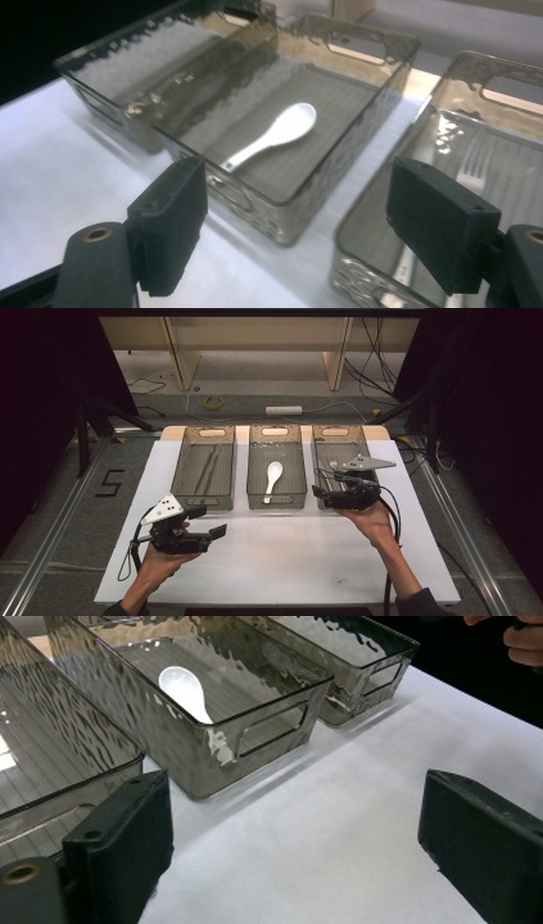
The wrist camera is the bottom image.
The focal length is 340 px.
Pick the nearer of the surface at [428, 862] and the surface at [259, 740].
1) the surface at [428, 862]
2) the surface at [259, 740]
1) the surface at [428, 862]
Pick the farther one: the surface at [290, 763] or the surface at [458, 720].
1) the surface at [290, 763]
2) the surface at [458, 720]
2) the surface at [458, 720]
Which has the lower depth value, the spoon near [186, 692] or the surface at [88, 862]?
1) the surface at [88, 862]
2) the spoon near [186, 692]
1) the surface at [88, 862]
